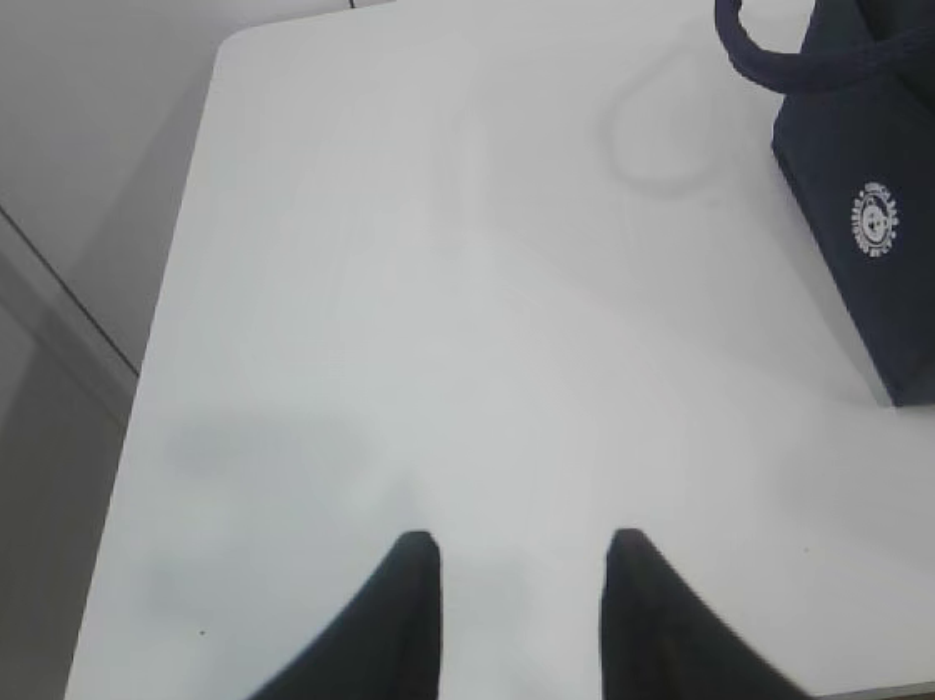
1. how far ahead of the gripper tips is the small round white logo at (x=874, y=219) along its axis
That'd be 29.0 centimetres.
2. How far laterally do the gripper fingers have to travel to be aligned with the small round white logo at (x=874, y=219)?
It's 16.9 centimetres right.
